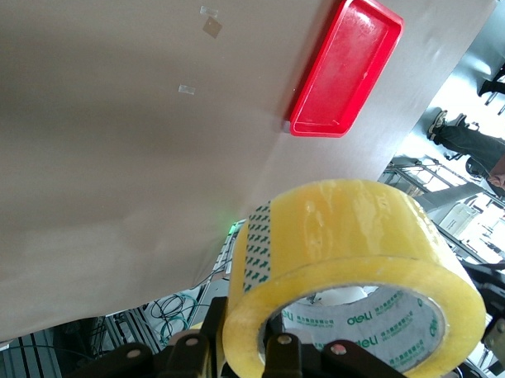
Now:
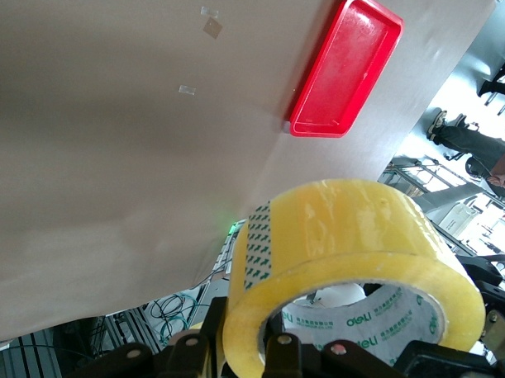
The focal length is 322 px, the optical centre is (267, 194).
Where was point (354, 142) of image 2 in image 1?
[355, 142]
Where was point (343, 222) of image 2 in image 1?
[343, 223]
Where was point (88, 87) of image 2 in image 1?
[87, 87]
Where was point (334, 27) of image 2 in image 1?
[334, 26]
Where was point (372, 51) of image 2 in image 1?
[372, 51]
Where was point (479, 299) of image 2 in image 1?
[481, 303]
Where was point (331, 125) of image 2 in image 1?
[332, 125]
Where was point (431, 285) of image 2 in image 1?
[432, 289]
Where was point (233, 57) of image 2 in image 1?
[233, 56]
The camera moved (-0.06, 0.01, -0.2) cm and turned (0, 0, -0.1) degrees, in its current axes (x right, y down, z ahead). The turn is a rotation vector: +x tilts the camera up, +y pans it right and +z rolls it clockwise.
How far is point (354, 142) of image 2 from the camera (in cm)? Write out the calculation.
In image 1: (355, 142)
Lens distortion: small
Corrected for the turn = (355, 142) rotated by (0, 0, 0.1) degrees = (355, 142)
Disparity in x = 355 − 354 = 1 px, too small to triangulate
Depth by eye ≈ 109.7 cm
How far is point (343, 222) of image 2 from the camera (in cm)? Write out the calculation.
In image 1: (343, 223)
Lens distortion: small
Corrected for the turn = (343, 223) rotated by (0, 0, 0.1) degrees = (343, 223)
Disparity in y = 223 − 222 = 1 px, too small to triangulate
Depth by eye ≈ 12.3 cm
